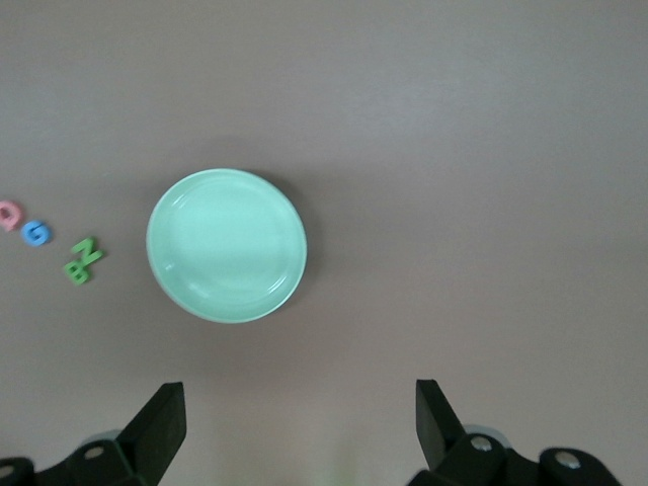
Q1. What distance is pixel 282,456 from the camera at? Say it as you would aloud.
A1. Six hundred one millimetres.

Q2. What's the distance to pixel 551,416 from the camera position? Say it as you would aloud.
A2. Five hundred sixty-five millimetres.

Q3. Let me know the depth of pixel 64,78. Say it as you would aloud.
A3. Four hundred sixty-six millimetres.

Q4. What's the camera's distance to pixel 625,185? Say it as you would aloud.
A4. Four hundred seventy-six millimetres.

Q5. How far does pixel 223,209 lie from the point of view of this shot? Say it as you would aloud.
A5. Four hundred ninety-seven millimetres.

Q6. Depth of pixel 569,309 from the viewer? Say it as you would aloud.
A6. Five hundred twenty-one millimetres.

Q7. How far back from the lens is pixel 331,346? Say it as you would aloud.
A7. Five hundred forty-eight millimetres.

Q8. Could you work out the distance between pixel 282,456 and pixel 551,416? Say it as you would aloud.
A8. Four hundred three millimetres.

